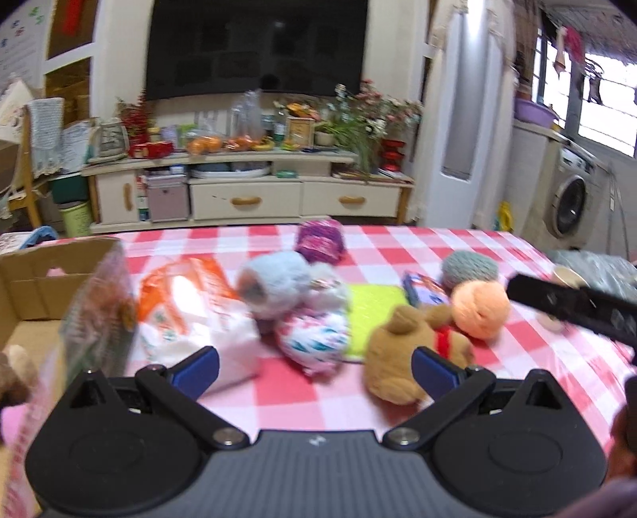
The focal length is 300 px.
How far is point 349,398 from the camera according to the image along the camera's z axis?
0.24 m

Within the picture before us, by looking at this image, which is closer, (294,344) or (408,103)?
(294,344)

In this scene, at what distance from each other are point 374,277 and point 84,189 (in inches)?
60.88

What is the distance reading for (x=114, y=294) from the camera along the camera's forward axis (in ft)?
0.70

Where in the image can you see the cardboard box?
(36,279)

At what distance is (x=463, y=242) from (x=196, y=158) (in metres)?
1.15

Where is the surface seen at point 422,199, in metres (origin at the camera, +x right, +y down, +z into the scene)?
(0.551, -0.417, 1.450)

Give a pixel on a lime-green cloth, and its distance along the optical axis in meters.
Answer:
(372, 311), 0.313 meters

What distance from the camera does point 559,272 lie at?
0.32m

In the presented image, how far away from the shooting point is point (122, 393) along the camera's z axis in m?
0.08

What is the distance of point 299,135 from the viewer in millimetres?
1332

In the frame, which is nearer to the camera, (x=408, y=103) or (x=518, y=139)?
(x=408, y=103)

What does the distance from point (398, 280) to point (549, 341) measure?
23.8cm

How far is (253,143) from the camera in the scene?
1233 mm

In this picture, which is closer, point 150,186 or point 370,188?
point 150,186

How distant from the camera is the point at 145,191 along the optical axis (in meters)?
1.20

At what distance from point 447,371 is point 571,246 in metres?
2.33

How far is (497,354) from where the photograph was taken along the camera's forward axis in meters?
0.29

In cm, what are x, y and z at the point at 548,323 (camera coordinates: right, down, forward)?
(32.6, 6.3, 32.2)
